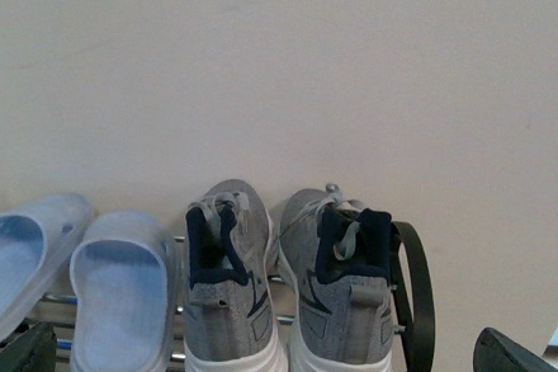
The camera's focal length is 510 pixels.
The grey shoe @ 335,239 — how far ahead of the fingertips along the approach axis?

0.253m

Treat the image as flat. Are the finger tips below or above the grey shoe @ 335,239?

Below

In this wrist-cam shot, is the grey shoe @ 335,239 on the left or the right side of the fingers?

Right

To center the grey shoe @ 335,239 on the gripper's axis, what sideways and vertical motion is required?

0.075m to the right and 0.131m down

